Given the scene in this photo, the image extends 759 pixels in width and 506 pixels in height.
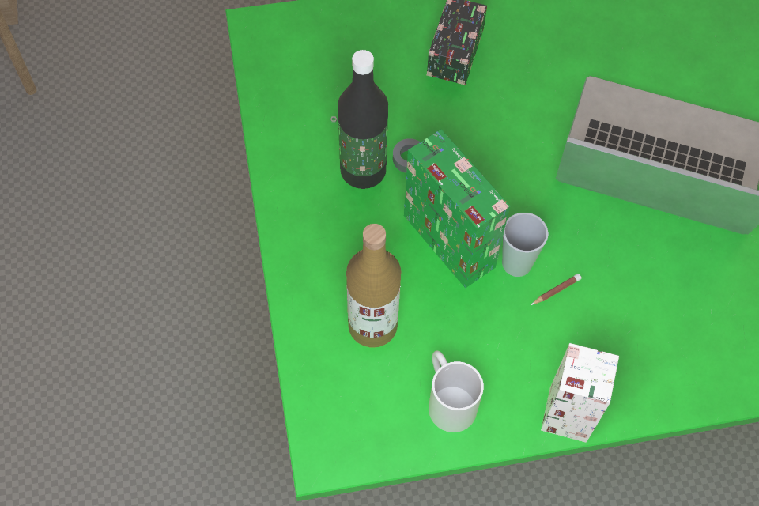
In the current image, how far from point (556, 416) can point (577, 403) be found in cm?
7.1

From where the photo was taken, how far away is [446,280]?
1.75 metres

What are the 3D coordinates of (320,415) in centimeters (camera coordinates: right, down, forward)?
(-8.7, 24.0, 164.7)

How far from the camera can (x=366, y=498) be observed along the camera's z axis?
2.50 meters

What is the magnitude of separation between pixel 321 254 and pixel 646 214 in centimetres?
52.9

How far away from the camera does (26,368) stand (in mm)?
2624

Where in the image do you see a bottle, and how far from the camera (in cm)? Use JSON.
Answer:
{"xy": [363, 126], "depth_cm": 165.5}

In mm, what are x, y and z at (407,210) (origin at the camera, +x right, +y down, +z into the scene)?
(44, -67, 1768)

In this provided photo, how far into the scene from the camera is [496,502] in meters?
2.50

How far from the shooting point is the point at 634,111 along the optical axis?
6.163ft

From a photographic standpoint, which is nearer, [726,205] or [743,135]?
[726,205]

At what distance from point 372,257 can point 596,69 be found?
682mm

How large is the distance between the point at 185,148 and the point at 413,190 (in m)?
1.34

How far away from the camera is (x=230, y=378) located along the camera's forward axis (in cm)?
261.9

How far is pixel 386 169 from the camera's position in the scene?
182.9cm

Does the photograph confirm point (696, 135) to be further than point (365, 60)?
Yes

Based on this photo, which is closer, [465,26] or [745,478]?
[465,26]

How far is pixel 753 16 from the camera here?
1.99 meters
